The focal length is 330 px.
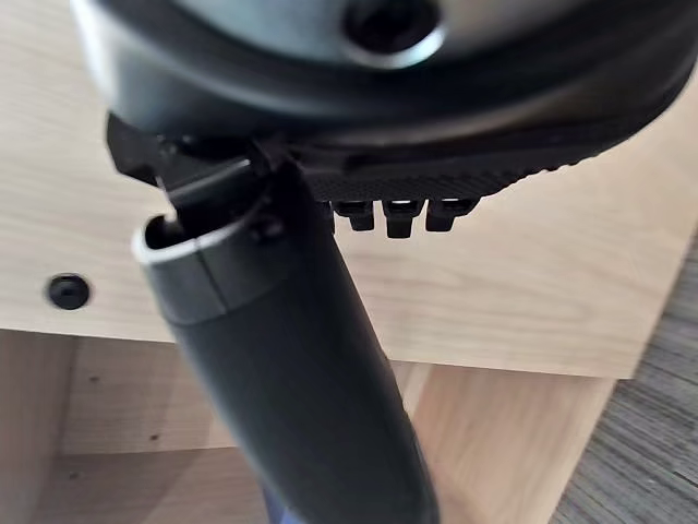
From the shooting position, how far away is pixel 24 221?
0.629 ft

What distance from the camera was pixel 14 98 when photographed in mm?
180

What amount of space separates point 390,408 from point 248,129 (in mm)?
62

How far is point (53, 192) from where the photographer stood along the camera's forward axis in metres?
0.195

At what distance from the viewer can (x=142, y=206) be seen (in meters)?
0.211

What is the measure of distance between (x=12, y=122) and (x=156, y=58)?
230mm

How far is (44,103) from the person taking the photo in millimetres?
186

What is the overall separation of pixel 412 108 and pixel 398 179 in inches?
0.89

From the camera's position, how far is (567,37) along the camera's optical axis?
0.129 feet

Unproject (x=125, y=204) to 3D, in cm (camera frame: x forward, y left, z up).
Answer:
(20.9, 14.7, 3.9)

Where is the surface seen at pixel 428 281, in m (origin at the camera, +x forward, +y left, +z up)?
(0.297, -0.064, -0.014)

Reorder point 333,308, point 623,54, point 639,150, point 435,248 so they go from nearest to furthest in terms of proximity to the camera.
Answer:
point 623,54, point 333,308, point 435,248, point 639,150

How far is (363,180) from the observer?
0.069 meters

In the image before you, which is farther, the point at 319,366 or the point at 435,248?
the point at 435,248

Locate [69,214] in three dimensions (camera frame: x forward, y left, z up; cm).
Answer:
(19.9, 17.6, 3.1)

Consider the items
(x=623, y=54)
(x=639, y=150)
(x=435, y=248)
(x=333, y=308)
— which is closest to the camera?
(x=623, y=54)

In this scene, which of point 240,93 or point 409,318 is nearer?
point 240,93

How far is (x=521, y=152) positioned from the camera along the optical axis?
0.056 metres

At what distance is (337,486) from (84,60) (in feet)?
0.844

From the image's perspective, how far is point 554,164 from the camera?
6.1 centimetres

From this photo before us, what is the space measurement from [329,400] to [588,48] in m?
0.066

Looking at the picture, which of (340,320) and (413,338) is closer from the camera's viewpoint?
(340,320)

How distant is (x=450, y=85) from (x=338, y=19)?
0.054 feet
